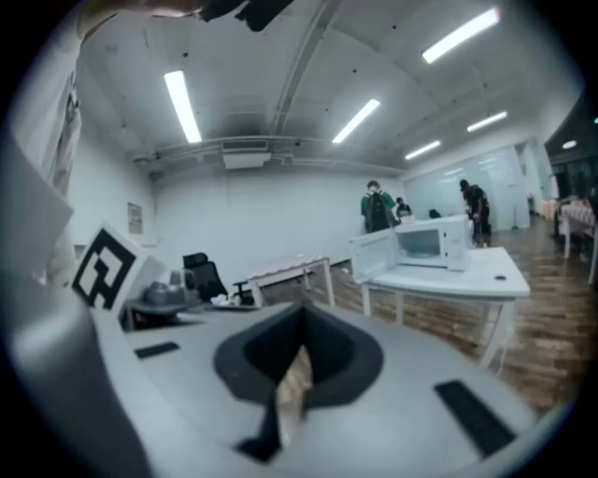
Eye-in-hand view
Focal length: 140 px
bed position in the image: not found
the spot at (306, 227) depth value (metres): 3.52
